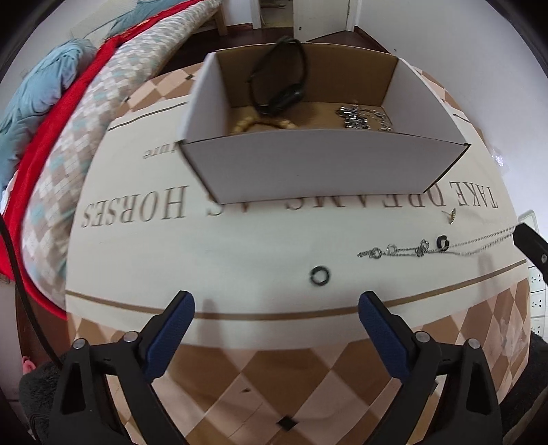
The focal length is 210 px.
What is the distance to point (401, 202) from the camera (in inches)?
5.94

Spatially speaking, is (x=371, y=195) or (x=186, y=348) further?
(x=371, y=195)

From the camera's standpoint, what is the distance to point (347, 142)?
95 millimetres

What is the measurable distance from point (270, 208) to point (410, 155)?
0.104 m

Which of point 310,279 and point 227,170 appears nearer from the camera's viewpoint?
point 227,170

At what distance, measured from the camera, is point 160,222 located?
0.155 meters

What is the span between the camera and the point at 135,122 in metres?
0.205

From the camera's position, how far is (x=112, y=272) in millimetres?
143

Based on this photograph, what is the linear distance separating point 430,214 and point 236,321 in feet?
0.579

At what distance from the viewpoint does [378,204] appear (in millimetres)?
151

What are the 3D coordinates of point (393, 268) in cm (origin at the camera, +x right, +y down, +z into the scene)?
(8.5, 2.7, 13.4)

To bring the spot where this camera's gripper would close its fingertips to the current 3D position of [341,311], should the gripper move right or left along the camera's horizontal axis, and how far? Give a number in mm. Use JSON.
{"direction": "right", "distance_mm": 44}

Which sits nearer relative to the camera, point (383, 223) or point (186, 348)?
point (186, 348)

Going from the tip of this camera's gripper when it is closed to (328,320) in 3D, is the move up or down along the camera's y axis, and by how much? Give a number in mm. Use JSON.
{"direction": "down", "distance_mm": 23}

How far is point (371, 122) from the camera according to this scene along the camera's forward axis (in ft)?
0.583

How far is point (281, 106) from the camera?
15.9cm

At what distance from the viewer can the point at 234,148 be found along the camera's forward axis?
0.097 metres

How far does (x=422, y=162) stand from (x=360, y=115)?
103 millimetres

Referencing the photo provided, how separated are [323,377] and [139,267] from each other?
0.161 metres

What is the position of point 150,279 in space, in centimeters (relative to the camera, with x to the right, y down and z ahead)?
(-9.8, 3.7, 14.0)

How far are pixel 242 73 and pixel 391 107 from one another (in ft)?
0.508

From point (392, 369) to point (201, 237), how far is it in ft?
0.474

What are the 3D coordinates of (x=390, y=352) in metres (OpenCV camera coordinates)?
(0.049, 0.051, 0.069)

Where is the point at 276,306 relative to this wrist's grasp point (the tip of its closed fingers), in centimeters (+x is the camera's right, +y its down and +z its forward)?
(0.1, 1.4, 0.1)

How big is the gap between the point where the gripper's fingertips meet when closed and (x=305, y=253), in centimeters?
3.1
